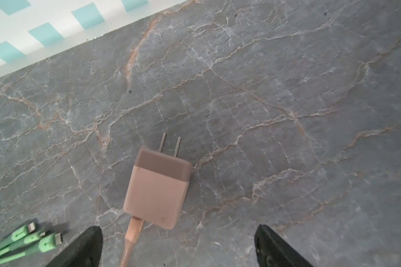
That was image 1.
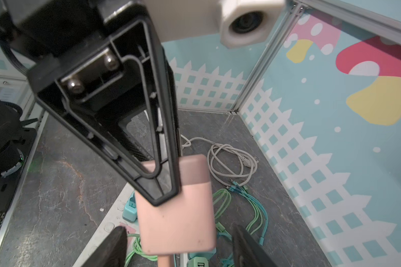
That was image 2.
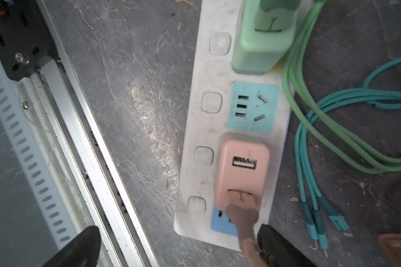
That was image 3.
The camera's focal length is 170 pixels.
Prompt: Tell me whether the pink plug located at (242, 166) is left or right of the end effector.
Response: right

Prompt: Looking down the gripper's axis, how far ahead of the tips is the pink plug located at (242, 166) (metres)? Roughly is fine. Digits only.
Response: 0.02

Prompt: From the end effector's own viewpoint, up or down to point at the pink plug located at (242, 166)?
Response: up

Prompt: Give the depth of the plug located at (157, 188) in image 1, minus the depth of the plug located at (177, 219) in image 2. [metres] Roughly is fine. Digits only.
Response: 0.03

